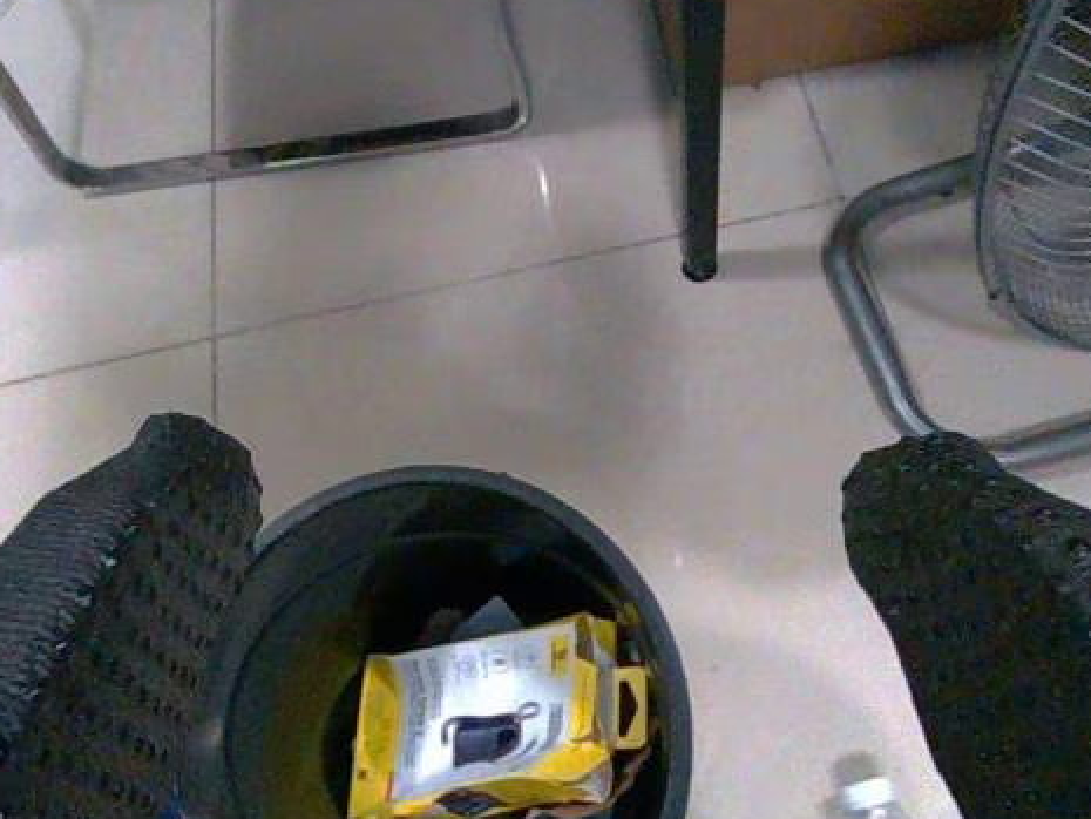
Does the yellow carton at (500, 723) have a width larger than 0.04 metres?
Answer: yep
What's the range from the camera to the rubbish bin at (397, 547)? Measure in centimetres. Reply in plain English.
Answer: The rubbish bin at (397, 547) sits 56.7 centimetres from the camera.
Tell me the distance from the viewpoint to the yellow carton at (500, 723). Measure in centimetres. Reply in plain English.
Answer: The yellow carton at (500, 723) appears at a camera distance of 54.4 centimetres.
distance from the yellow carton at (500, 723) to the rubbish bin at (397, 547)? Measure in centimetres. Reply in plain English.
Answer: Straight-line distance, the yellow carton at (500, 723) to the rubbish bin at (397, 547): 11.8 centimetres.
